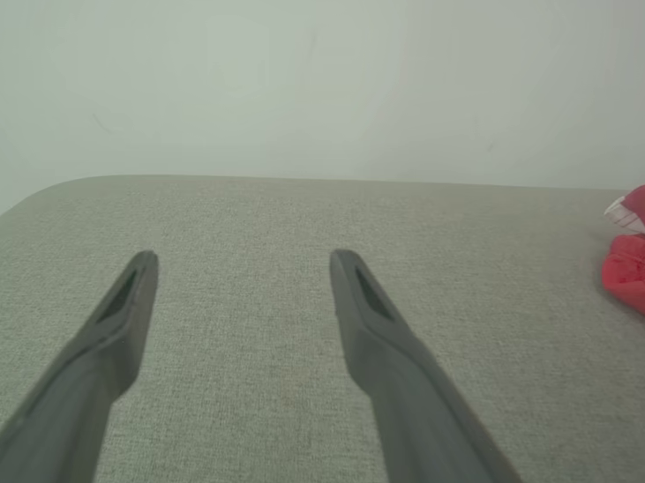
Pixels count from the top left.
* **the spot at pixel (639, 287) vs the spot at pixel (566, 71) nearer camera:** the spot at pixel (639, 287)
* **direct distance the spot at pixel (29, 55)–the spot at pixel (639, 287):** 0.724 meters
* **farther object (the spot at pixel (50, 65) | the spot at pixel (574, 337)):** the spot at pixel (50, 65)
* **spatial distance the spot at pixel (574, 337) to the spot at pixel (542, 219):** 0.167 meters
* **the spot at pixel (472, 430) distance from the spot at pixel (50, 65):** 0.695 meters
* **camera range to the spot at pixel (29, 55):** 0.545 meters
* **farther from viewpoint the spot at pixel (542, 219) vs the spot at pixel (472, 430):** the spot at pixel (542, 219)
